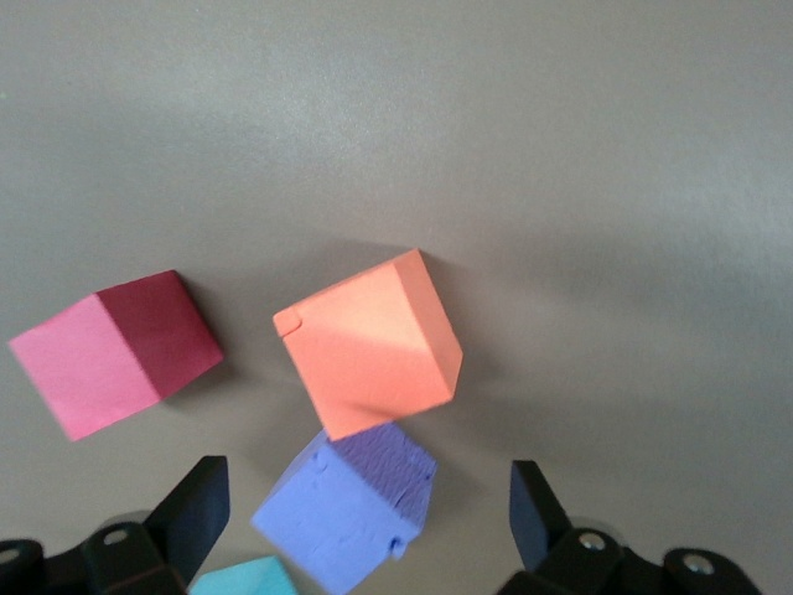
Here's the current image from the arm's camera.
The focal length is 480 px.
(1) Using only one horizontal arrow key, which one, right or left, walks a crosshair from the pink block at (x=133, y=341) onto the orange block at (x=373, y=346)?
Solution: right
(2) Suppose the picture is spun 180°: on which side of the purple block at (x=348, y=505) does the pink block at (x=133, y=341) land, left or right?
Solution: right
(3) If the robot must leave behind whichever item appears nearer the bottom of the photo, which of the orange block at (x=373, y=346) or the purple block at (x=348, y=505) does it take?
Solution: the orange block
